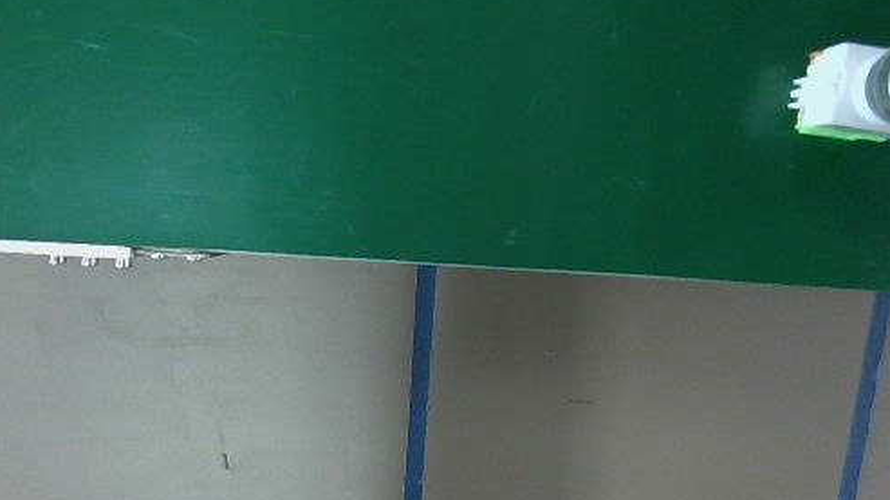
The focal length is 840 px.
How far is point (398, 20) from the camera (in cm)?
34.2
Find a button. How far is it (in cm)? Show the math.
Pixel: (867, 91)
Edges: (866, 45), (870, 140)
Span in the image = sqrt((870 - 866)**2 + (140 - 45)**2) = 95 px
True span ~ 3.6 cm
Distance from the camera = focal length * true span / span in the image = 840 * 3.6 / 95 = 31.8 cm
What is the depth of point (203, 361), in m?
0.442
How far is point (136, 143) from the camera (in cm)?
34.9
